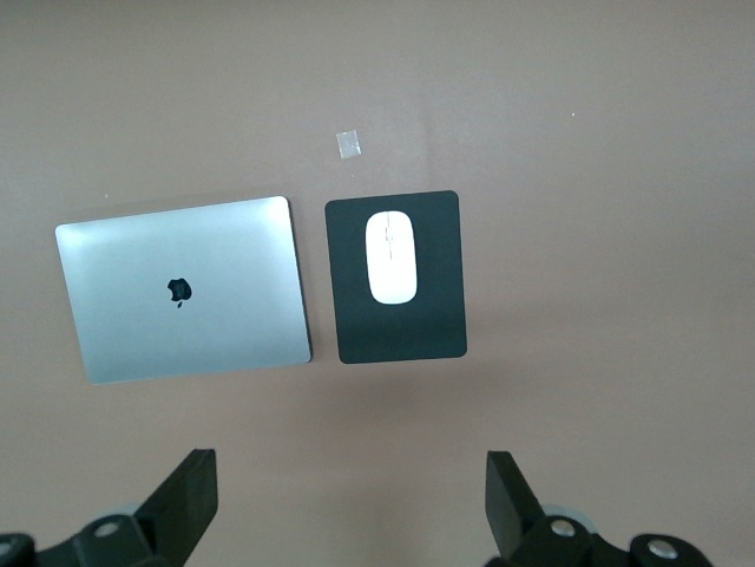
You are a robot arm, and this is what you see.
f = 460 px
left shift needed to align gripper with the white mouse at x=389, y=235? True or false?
false

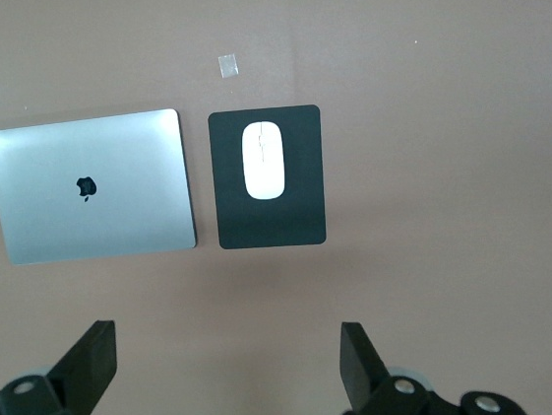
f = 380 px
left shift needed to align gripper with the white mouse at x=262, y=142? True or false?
false

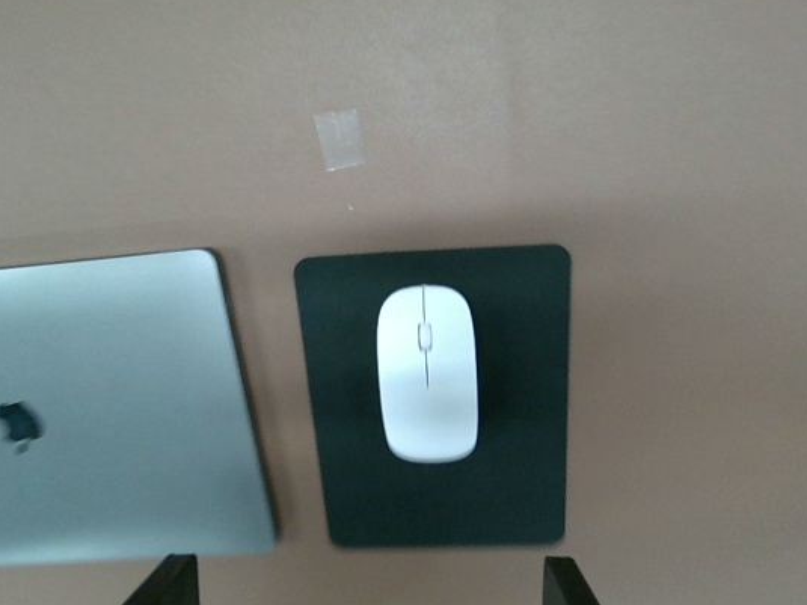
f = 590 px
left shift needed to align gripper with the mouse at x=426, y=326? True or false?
false

